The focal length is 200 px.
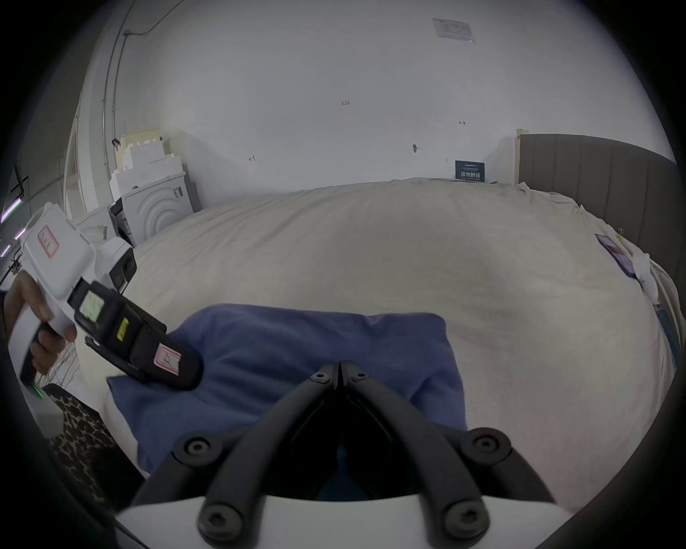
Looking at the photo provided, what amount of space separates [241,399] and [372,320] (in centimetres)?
11.1

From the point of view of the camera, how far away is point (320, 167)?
1.048 meters

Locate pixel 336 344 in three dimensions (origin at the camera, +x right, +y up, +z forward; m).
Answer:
(-0.005, -0.048, 0.136)

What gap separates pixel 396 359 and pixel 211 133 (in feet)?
5.550

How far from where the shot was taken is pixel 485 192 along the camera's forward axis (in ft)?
1.845

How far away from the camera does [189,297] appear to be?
0.812ft

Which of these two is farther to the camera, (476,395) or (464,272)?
(464,272)

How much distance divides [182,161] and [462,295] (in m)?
1.996

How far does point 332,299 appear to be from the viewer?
0.693 feet

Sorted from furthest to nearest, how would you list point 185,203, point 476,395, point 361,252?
1. point 185,203
2. point 361,252
3. point 476,395

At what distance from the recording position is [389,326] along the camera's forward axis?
0.141 meters

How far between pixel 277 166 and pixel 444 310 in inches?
49.35

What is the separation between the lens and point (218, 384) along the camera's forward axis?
0.118 m

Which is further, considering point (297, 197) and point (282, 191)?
point (282, 191)

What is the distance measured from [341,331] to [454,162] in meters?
1.135

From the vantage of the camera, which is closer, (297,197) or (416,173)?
(297,197)

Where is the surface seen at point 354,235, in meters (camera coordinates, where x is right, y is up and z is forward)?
(0.019, 0.068, 0.342)

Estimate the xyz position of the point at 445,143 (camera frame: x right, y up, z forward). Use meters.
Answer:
(0.534, 0.688, 0.829)

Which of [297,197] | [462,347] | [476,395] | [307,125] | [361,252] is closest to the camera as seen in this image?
[476,395]

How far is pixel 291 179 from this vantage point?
1.120 metres

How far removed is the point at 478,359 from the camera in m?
0.126

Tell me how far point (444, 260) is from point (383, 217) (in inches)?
7.56

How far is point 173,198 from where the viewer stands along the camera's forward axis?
3.401 feet
